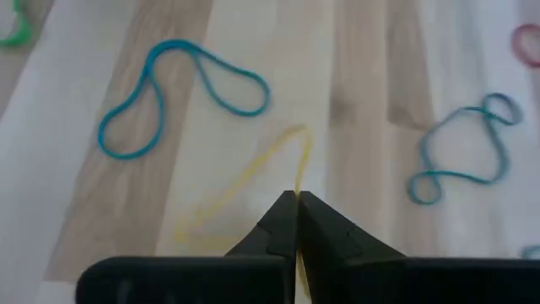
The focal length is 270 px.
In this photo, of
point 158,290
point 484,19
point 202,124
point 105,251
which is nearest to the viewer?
point 158,290

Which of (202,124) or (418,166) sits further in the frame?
(418,166)

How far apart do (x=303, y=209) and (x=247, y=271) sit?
0.06 m

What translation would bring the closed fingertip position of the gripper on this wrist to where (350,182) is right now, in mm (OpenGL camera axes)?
(39, 0, -61)

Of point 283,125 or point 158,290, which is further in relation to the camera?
point 283,125

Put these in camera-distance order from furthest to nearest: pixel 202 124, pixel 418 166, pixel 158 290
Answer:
pixel 418 166 > pixel 202 124 > pixel 158 290

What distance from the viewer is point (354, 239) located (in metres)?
0.07

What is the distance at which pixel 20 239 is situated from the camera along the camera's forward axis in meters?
0.13

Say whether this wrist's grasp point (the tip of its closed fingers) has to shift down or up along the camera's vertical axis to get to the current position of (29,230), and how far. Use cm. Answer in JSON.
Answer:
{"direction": "down", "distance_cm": 1.8}

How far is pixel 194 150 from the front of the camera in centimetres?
15.6

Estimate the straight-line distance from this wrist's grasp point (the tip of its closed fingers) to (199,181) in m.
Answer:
0.07

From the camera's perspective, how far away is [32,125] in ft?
0.47

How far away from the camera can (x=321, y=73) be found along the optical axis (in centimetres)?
18.8

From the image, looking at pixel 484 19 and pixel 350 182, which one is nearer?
pixel 350 182

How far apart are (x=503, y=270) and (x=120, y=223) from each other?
15.1 cm

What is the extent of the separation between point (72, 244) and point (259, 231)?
11.5 centimetres

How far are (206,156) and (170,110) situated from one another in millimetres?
35

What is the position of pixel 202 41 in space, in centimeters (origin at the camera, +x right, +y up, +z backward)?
(-4.5, 7.3, -17.7)

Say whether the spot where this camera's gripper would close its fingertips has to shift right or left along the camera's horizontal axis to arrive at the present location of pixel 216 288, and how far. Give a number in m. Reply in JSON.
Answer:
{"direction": "left", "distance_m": 0.018}

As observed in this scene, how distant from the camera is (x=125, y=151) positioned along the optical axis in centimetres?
14.9

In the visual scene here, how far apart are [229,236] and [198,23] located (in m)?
0.14

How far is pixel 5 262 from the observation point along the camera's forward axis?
0.411 feet

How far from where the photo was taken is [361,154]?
0.18 meters

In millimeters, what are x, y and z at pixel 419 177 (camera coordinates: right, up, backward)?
(99, -16, -181)

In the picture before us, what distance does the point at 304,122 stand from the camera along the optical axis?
175 millimetres

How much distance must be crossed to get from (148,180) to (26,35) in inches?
4.37

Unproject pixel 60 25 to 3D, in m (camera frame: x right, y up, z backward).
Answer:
(-0.126, 0.076, -0.161)
